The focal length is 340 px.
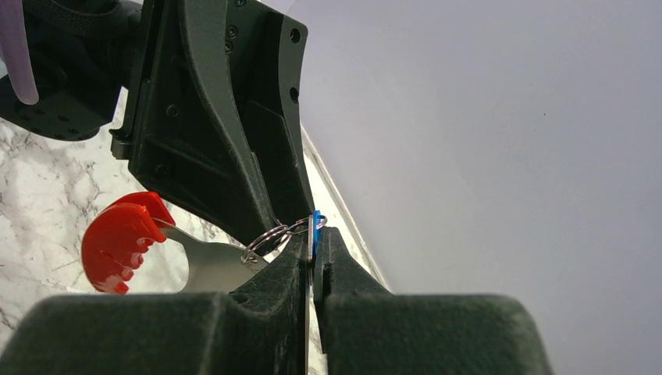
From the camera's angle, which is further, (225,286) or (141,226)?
(225,286)

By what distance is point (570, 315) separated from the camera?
64.2 cm

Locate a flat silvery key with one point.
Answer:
(207, 266)

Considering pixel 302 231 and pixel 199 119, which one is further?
pixel 199 119

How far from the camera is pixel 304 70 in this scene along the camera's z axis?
0.903m

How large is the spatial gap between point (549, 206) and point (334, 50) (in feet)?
1.926

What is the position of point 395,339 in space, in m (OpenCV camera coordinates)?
(0.006, 0.014, 0.032)

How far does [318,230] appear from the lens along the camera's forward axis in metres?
0.138

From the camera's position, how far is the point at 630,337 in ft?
1.944

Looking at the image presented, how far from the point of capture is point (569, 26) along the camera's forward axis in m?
0.549

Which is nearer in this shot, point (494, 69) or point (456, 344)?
point (456, 344)

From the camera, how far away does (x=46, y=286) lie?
1.416 feet

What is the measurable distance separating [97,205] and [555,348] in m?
0.873

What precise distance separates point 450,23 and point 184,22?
65.1 cm

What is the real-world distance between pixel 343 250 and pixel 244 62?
12.5 centimetres

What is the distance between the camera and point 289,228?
15.2 cm

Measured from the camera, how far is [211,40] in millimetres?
145

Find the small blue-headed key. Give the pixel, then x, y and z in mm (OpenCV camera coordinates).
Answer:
[316, 225], at (-7, 15, 144)

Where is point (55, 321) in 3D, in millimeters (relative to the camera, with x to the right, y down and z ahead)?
(-27, 13, 33)
